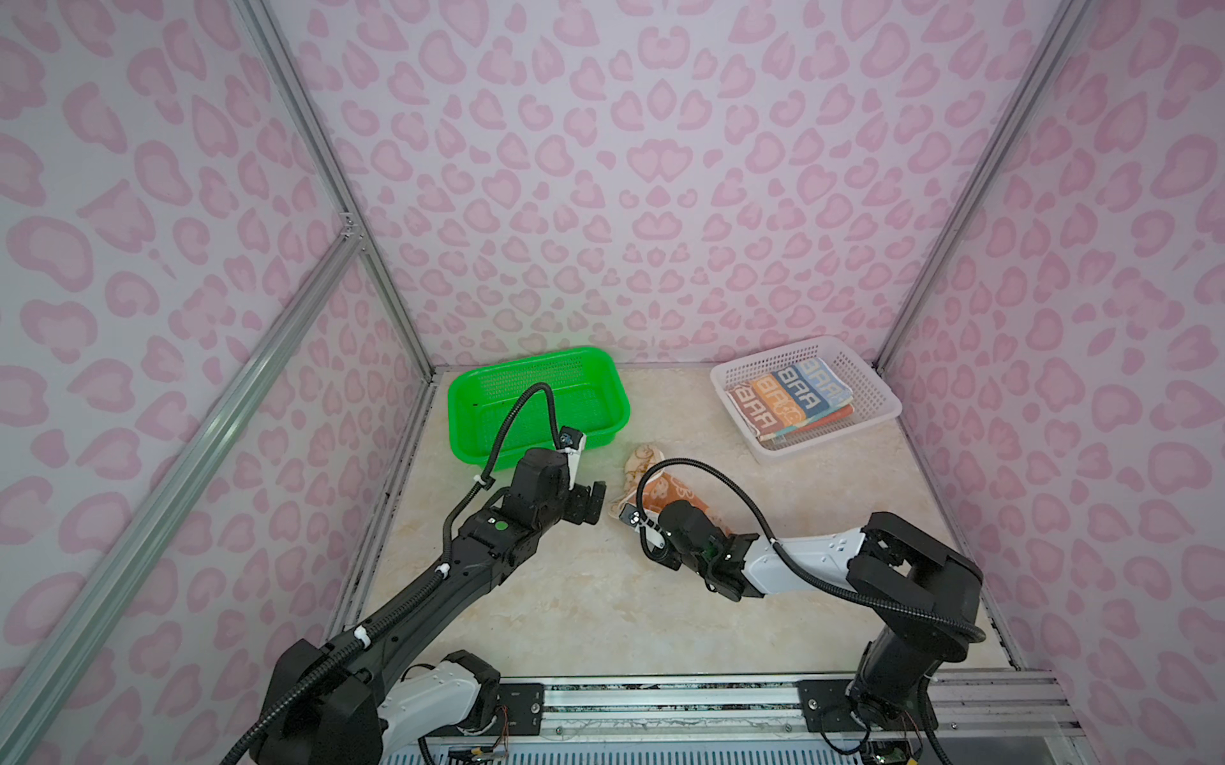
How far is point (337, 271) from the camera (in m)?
0.849
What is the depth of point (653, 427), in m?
1.108
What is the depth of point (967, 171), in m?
0.898
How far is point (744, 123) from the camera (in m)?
0.845
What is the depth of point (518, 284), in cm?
108.0
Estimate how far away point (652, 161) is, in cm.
89.2
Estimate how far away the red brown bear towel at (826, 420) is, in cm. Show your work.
Edges: (798, 433), (854, 406)
Real span ≈ 14.8 cm
Span in the image = √((854 − 798)² + (433 − 406)²) = 62 px
Focal length ≈ 480 px
Distance from the camera = focal length × real span ÷ span in the image = 480 × 14.8 ÷ 62 = 114.6 cm
